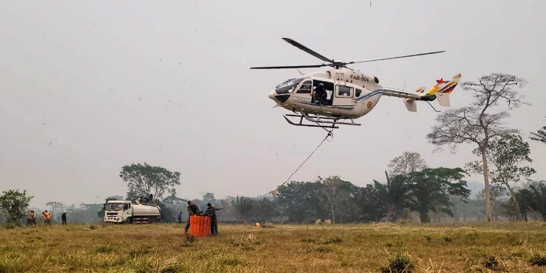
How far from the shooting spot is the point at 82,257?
297 inches

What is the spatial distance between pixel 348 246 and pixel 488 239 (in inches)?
222

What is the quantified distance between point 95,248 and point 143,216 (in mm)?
24680

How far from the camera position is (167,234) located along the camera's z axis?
16.0 m

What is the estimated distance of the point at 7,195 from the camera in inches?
936

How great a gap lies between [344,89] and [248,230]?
33.5 feet

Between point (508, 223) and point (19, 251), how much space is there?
3261 cm

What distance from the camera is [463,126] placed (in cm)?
3966

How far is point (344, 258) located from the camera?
8391mm

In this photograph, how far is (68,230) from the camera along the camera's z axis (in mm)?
17859

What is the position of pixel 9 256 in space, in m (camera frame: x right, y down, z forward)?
(-5.80, 2.63, 7.39)

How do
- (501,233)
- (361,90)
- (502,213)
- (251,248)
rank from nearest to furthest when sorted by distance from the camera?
(251,248) → (501,233) → (361,90) → (502,213)

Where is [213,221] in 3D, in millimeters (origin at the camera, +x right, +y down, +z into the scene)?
(-2827, 4014, 15859)

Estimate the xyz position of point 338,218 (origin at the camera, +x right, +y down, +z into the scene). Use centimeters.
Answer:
(1210, 1527, 6253)

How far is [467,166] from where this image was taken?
46531 mm

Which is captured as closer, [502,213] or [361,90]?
[361,90]

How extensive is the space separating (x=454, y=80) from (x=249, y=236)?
16909 mm

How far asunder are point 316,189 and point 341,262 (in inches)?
2589

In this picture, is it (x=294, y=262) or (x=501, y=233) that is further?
(x=501, y=233)

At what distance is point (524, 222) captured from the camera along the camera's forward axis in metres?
31.1

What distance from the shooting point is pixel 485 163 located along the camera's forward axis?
39.0m

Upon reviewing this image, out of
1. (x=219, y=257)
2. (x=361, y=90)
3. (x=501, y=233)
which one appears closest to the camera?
(x=219, y=257)

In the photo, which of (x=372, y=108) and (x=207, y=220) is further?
(x=372, y=108)
